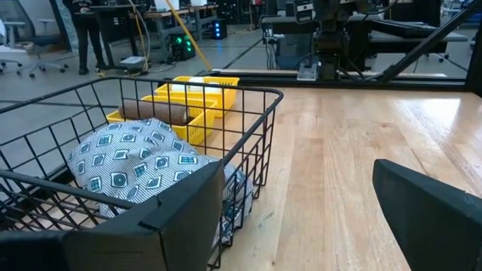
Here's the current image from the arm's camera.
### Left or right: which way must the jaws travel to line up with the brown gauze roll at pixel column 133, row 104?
left

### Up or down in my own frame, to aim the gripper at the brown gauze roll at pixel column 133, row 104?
down

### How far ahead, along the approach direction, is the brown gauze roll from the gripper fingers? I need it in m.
0.337 metres

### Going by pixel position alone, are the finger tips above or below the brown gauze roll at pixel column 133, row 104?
below

